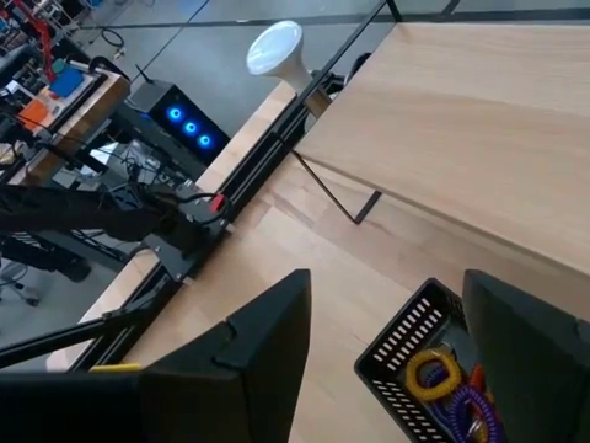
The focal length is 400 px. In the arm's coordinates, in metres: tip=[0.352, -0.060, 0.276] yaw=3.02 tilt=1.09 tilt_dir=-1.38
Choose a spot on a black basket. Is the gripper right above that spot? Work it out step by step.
Black basket: at (428, 324)
Spot straight below the gripper: (515, 399)
Offset right in the image ≈ -0.086 m
Offset up in the image ≈ 0.101 m
Image right, in the arm's axes = (cos(yaw), sin(yaw)) = (cos(3.02), sin(3.02)) = (-0.993, 0.121)
Image up, in the arm's axes = (-sin(yaw), cos(yaw)) = (-0.121, -0.993)
Move = offset right × image right + offset up × image up = -0.086 × (-0.993, 0.121) + 0.101 × (-0.121, -0.993) = (0.073, -0.111) m
Target = tip + move = (0.352, -0.060) + (0.073, -0.111) = (0.425, -0.171) m
Distance to move = √(0.073² + (-0.111)²) = 0.133 m
Lined up (within 0.02 m)? 0.133 ≥ 0.02, so no
